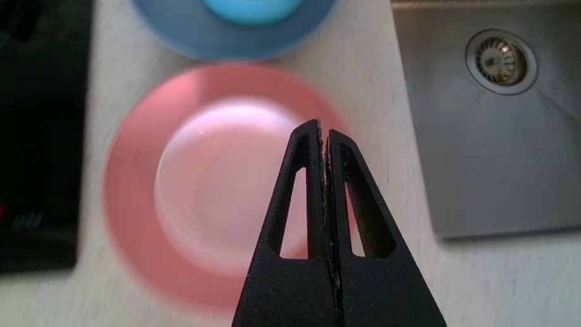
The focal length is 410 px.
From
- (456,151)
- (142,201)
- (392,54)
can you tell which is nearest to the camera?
(142,201)

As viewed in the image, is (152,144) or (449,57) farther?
(449,57)

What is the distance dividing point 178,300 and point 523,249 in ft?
0.902

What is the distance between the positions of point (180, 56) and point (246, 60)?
0.062 metres

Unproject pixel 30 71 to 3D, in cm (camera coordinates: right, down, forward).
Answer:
(-23.3, -8.2, 35.6)

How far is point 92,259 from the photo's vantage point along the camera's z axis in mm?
316

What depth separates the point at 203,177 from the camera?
316 millimetres

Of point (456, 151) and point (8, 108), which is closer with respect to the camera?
point (8, 108)

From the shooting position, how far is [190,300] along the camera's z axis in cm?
28.8

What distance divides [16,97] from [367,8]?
1.095ft

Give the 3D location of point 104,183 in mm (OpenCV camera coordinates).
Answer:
(-139, 15, 301)

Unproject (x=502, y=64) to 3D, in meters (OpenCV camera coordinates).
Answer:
(0.337, -0.157, 0.655)

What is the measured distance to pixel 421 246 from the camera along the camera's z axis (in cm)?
33.2

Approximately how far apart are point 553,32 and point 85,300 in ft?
2.504

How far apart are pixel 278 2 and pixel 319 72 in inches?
2.86

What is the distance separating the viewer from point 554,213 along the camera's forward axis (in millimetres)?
591

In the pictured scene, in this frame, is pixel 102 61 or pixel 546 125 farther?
pixel 546 125

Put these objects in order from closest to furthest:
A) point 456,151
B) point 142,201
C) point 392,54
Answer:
point 142,201 → point 392,54 → point 456,151

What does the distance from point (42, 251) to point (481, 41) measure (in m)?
0.668

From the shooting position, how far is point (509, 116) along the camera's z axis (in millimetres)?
631

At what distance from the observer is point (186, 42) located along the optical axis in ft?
1.153

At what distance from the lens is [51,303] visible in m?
0.305

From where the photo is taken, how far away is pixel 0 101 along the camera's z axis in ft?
1.138
